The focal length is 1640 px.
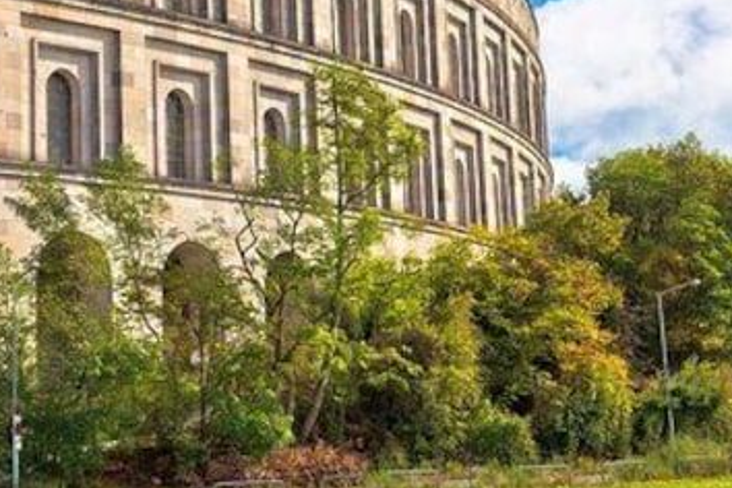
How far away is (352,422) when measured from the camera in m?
46.6

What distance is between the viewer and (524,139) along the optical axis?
7455 centimetres

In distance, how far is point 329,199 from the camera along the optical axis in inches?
1890

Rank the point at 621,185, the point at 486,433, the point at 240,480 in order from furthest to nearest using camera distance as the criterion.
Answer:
the point at 621,185 > the point at 486,433 > the point at 240,480

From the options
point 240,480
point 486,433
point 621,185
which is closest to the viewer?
point 240,480

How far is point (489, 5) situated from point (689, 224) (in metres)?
13.9

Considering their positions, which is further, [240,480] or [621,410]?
[621,410]

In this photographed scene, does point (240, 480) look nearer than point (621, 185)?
Yes

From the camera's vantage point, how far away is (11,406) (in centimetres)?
3771

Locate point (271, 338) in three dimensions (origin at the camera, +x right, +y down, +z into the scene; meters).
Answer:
(-2.50, 2.48, 43.66)

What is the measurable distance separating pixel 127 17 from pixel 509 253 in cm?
1466

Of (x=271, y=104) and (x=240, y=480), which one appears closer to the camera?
(x=240, y=480)

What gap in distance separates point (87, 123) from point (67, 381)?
433 inches

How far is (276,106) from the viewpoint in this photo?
2097 inches

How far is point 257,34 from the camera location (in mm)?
52145

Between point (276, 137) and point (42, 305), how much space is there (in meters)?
15.5

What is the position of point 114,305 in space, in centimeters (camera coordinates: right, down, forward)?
(-636, 155, 4147)

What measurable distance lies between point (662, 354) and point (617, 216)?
9.27 metres

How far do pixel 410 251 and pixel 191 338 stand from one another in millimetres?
12349

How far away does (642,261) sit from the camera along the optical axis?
205 ft

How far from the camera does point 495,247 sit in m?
53.6

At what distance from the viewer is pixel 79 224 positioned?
42687 mm

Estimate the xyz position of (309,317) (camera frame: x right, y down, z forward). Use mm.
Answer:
(-1534, 1957, 44279)
